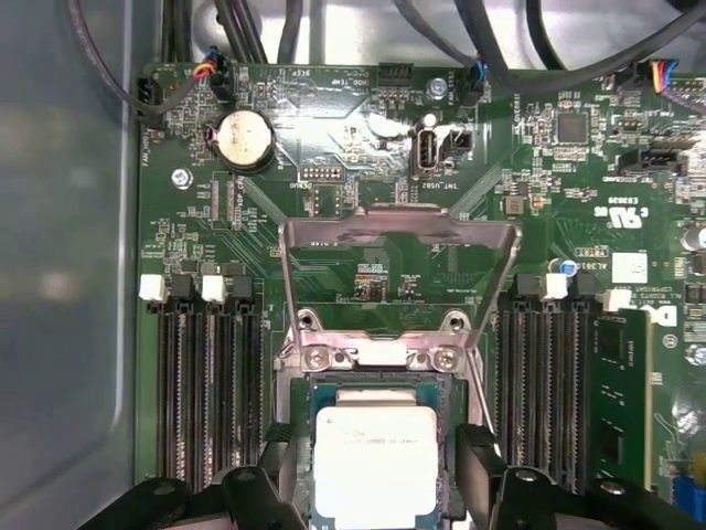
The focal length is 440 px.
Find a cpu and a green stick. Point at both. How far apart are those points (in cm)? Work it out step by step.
Cpu: at (375, 462), depth ≈ 15.1 cm
Green stick: at (618, 410), depth ≈ 14.3 cm
Gap in the image plane ≈ 8.3 cm
Depth gap = 15.1 - 14.3 = 0.8 cm
Distance = sqrt(gap in the image plane^2 + depth gap^2) = sqrt(8.3^2 + 0.8^2) = 8.3 cm
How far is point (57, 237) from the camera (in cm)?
12.2
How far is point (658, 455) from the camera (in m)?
0.16
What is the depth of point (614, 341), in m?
0.15
